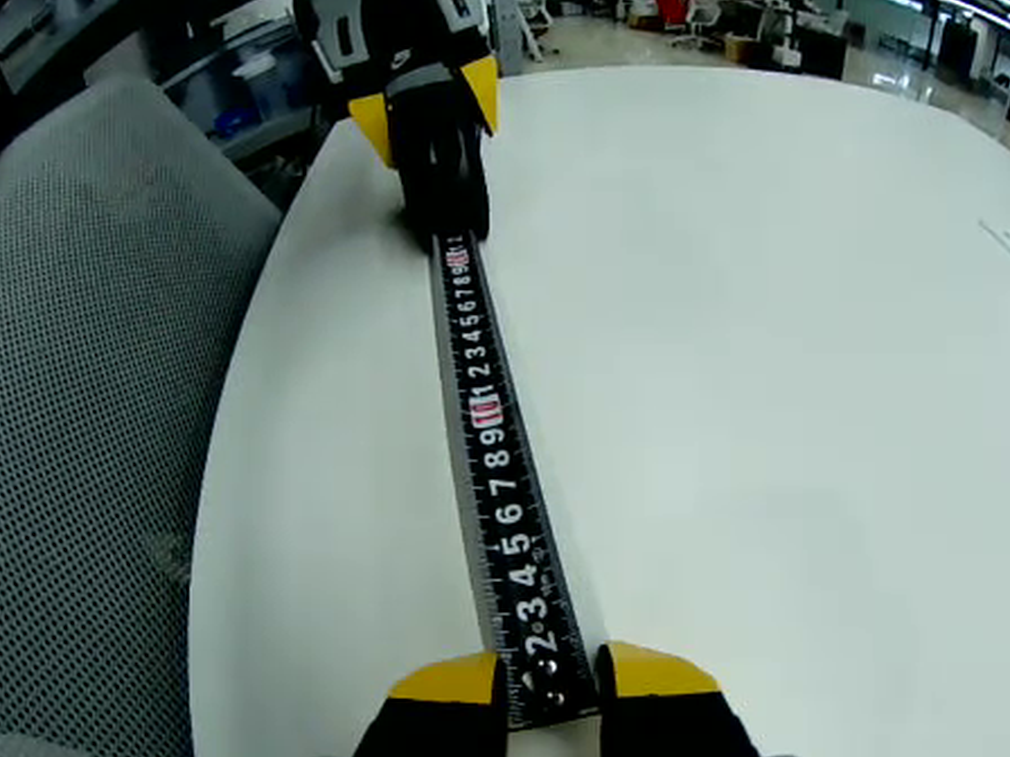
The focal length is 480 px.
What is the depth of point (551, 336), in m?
0.20
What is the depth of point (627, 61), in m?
3.01
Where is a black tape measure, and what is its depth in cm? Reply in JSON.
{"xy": [521, 595], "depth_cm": 12.4}
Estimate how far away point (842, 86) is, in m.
0.52
